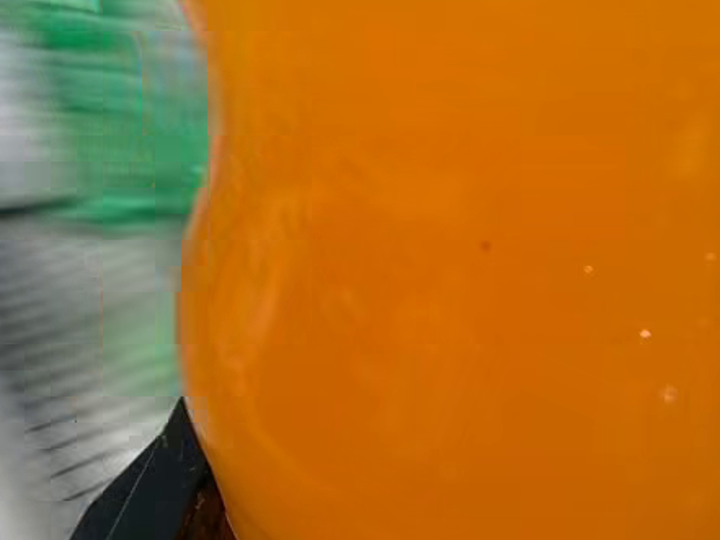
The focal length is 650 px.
Measure how far the spot at pixel (204, 493) and the spot at pixel (165, 429) are from each other. In cm, please. -> Roughly 1.0 cm
Range to the spot at pixel (265, 531) in cm? -> Roughly 5.9 cm
What's the z-distance of the spot at pixel (227, 539) from the camera in cm? -> Roughly 6.8 cm
